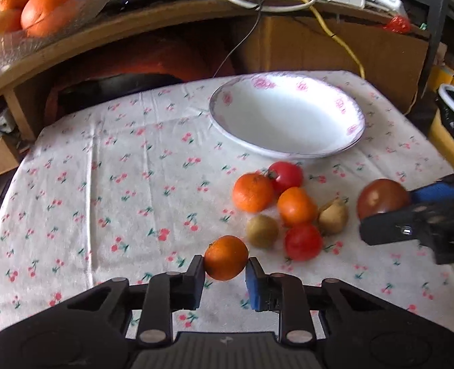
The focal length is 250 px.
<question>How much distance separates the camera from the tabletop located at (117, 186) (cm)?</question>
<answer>Roughly 23.4 cm</answer>
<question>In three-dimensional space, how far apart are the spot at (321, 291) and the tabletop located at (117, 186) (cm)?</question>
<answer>Roughly 21.2 cm</answer>
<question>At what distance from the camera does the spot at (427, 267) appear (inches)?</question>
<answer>Roughly 6.3 in</answer>
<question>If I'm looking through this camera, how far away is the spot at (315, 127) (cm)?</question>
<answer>Roughly 28.4 cm</answer>
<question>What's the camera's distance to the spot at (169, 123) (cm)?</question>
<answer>Roughly 30.3 cm</answer>
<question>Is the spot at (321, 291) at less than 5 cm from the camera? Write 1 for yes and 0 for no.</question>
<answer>0</answer>
